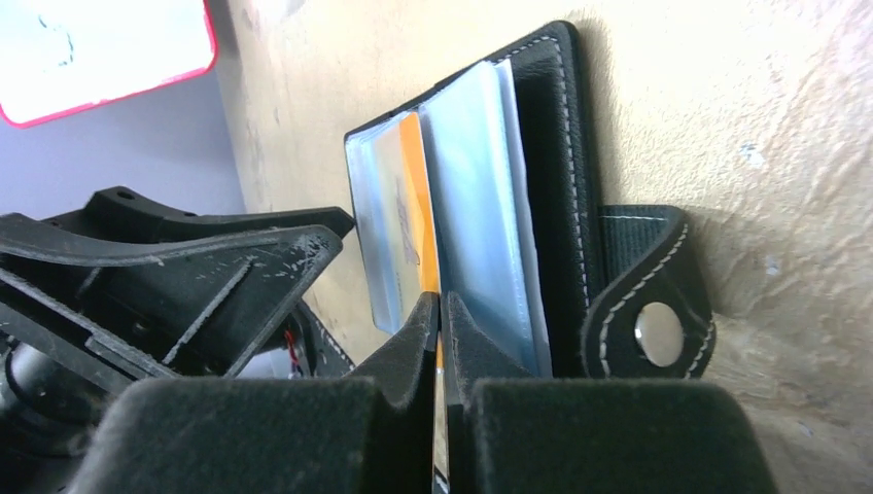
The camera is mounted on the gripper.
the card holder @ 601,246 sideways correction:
3.6 centimeters right.
